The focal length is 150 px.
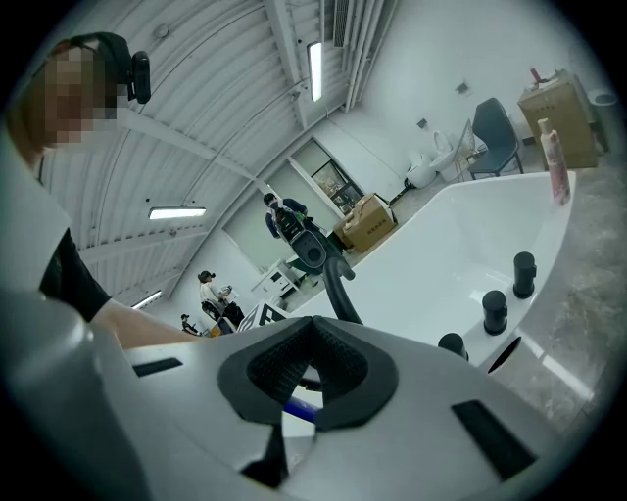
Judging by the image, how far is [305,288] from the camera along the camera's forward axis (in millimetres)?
3058

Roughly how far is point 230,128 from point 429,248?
2.841m

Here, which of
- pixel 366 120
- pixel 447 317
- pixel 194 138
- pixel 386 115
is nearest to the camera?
pixel 447 317

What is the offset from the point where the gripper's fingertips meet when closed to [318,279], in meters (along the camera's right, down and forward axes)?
(0.054, 0.605, 2.843)

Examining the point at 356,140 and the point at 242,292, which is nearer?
the point at 356,140

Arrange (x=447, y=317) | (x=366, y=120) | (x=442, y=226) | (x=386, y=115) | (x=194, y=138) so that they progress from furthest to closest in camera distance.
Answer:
(x=366, y=120) → (x=386, y=115) → (x=194, y=138) → (x=442, y=226) → (x=447, y=317)

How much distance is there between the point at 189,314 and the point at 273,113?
6260 mm

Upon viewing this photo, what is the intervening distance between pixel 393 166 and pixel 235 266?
4646 millimetres

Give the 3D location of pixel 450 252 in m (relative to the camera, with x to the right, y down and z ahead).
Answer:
(0.798, 0.037, 0.712)

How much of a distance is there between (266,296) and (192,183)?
2.821 metres

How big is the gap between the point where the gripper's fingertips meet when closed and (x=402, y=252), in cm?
84.3

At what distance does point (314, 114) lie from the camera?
269.1 centimetres

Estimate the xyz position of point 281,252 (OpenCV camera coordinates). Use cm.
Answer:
(-87.2, 15.3, 364.8)

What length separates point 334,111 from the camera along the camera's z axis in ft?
9.424

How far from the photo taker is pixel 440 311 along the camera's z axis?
0.643 m

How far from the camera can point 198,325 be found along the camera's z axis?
4.006 m

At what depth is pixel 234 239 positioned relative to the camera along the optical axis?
3.654 metres

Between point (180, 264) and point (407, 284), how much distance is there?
5348mm

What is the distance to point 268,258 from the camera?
3694mm

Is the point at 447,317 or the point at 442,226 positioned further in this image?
the point at 442,226

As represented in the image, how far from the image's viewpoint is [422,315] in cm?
71.5

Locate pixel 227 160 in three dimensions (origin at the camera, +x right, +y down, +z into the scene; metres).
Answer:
(-1.524, -1.477, 2.122)

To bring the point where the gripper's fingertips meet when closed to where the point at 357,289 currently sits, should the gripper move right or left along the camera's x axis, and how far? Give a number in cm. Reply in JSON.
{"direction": "right", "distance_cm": 24.7}

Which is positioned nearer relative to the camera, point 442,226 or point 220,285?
point 442,226

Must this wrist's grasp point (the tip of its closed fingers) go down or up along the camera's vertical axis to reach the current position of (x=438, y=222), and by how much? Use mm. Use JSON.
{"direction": "up", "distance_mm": 195}

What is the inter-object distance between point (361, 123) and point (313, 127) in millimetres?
1160

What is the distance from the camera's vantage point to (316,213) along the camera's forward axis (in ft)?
11.522
